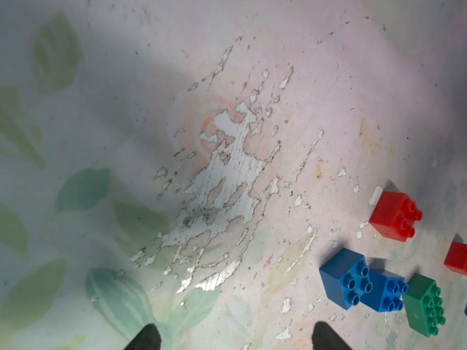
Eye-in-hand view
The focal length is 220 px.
Question: Is the blue brick seen at column 343, row 273 left or right of the robot hand?
Answer: right

Question: If the gripper moves 0.03 m in the direction it points, is it still short of the blue brick seen at column 343, row 273, or not? (yes/no)
Answer: yes

